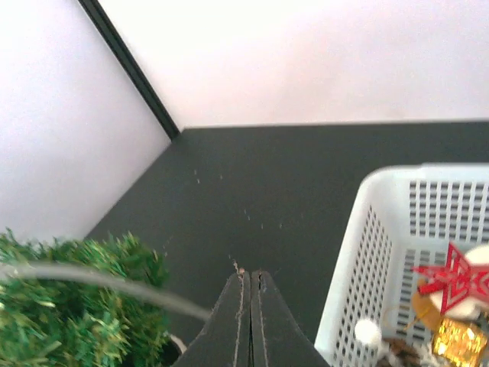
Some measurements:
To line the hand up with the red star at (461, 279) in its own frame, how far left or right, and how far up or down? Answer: right: 22.5 centimetres, down: 15.4 centimetres
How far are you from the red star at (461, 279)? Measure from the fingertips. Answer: roughly 32.1 centimetres
